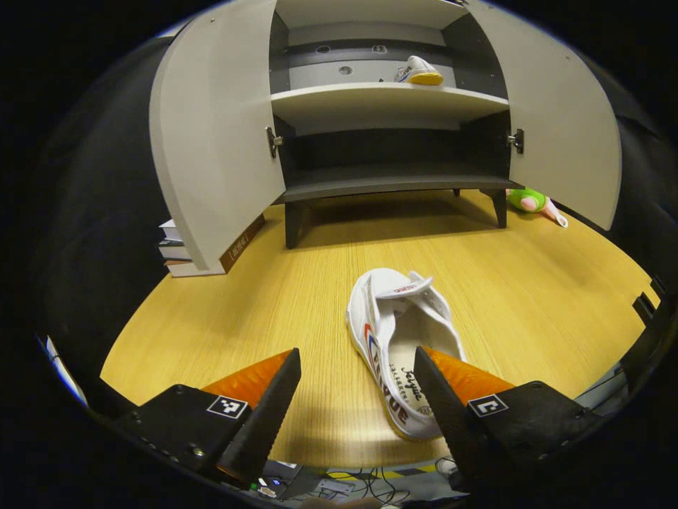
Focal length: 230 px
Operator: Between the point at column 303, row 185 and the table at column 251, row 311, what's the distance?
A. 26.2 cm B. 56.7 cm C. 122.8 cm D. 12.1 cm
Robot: A
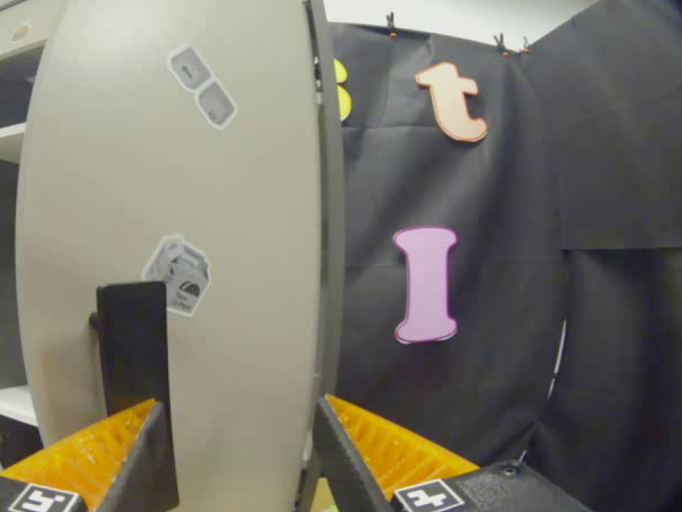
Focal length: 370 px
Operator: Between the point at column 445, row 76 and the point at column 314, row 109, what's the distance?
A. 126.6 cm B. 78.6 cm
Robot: B
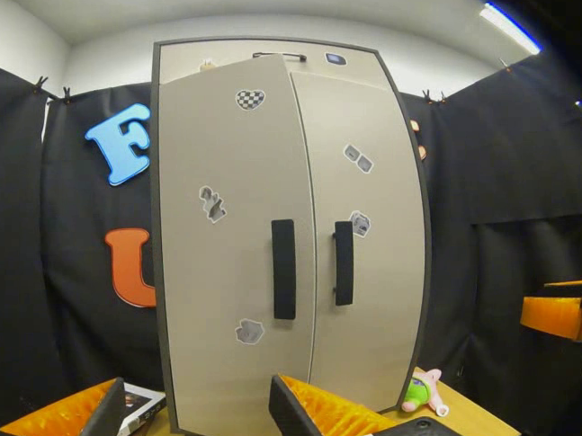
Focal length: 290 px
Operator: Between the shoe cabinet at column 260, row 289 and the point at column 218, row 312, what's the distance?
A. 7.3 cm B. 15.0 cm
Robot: A
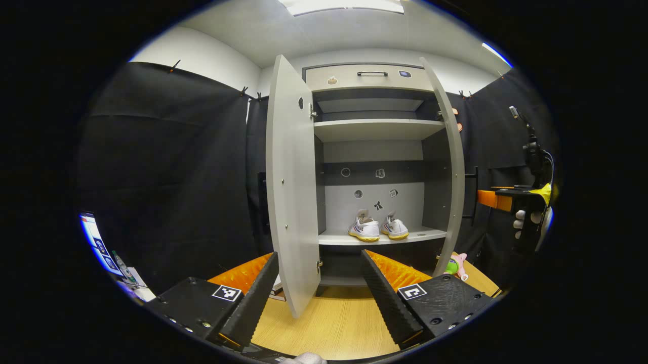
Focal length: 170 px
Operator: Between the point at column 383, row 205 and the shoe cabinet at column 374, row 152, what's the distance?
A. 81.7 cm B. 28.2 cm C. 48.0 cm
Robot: B
